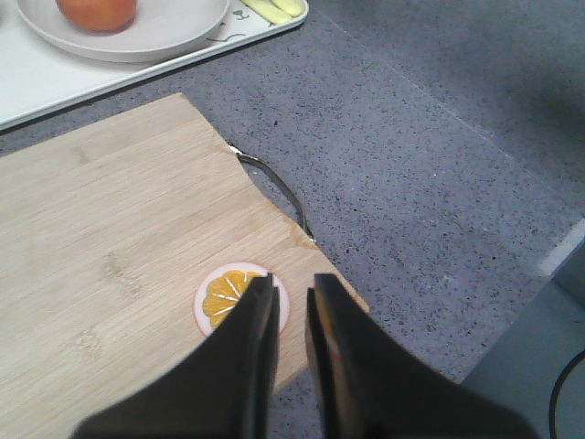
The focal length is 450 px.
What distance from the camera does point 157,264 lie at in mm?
290

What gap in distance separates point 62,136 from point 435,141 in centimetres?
31.5

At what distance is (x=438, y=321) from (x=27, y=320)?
25.8cm

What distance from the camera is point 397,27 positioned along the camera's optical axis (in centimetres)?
51.9

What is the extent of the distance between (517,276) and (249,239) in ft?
0.670

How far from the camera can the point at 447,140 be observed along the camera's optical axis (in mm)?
419

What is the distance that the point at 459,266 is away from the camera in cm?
34.0

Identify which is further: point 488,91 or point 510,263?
point 488,91

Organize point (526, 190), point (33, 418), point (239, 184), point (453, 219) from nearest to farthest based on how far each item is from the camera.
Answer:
1. point (33, 418)
2. point (239, 184)
3. point (453, 219)
4. point (526, 190)

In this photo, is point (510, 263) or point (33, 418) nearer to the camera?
point (33, 418)

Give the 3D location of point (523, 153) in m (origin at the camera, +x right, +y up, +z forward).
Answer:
(0.215, 0.043, 0.422)

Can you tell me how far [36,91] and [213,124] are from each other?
14.9cm

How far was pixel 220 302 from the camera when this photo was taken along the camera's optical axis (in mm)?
276

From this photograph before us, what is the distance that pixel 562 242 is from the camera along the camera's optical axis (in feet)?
1.202

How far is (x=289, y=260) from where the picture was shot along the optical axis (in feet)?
1.000

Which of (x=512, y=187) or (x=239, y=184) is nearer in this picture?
(x=239, y=184)

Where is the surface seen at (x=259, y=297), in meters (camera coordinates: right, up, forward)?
(-0.008, -0.023, 0.106)

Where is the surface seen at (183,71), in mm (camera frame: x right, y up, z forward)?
(-104, 121, 426)

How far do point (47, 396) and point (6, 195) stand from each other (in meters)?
0.140

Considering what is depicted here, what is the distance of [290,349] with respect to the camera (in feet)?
0.885

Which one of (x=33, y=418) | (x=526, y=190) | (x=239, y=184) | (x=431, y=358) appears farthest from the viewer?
(x=526, y=190)

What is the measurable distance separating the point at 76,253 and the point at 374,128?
26.9cm

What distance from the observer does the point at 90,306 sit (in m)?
0.269
